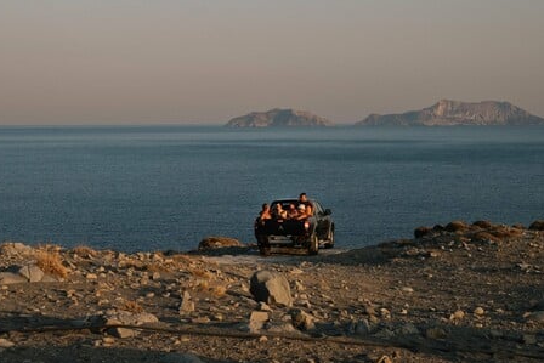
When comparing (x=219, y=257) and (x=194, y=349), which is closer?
(x=194, y=349)

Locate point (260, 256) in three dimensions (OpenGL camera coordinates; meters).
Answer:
(-0.36, -2.38, -26.06)

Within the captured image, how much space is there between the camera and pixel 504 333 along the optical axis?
12113 mm

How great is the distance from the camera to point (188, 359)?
392 inches

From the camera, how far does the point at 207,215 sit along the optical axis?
227ft

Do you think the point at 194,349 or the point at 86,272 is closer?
the point at 194,349

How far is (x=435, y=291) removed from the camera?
57.7 feet

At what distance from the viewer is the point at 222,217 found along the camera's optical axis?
221ft

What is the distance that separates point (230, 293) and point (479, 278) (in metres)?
7.35

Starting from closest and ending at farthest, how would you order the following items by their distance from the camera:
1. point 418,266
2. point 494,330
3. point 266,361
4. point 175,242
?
point 266,361 → point 494,330 → point 418,266 → point 175,242

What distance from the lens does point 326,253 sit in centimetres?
2766

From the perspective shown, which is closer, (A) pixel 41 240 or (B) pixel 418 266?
(B) pixel 418 266

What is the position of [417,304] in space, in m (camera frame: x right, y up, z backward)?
(2.75, -2.33, -15.56)

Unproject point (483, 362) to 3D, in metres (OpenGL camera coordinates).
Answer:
(2.69, -2.30, -10.40)

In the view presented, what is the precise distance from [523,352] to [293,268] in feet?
32.7

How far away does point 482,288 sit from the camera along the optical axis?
18215 millimetres

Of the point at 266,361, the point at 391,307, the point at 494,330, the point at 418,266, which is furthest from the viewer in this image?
the point at 418,266

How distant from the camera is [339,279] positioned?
60.9ft

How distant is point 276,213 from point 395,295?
10072 mm

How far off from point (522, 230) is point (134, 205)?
51690 mm

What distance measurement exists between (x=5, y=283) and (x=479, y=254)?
14354 mm

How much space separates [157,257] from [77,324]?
9.13 meters

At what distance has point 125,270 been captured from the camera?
55.7 ft
